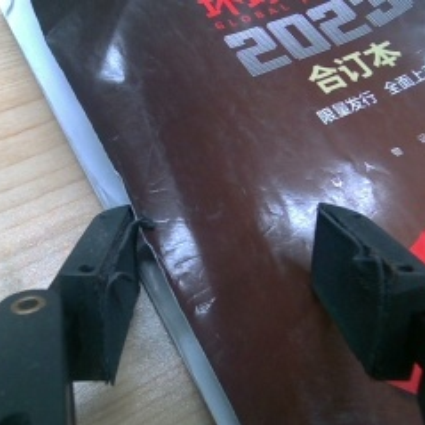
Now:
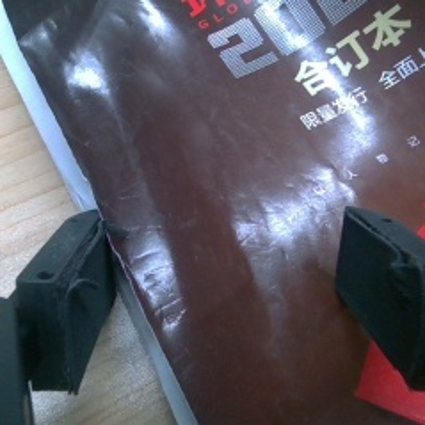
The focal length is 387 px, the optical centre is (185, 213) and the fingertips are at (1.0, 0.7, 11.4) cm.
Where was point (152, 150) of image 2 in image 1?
[177, 144]
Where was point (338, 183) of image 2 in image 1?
[356, 175]
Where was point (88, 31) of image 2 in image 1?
[111, 25]
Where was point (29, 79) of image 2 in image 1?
[55, 73]
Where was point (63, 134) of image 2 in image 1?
[92, 127]
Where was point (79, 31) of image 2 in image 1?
[102, 25]
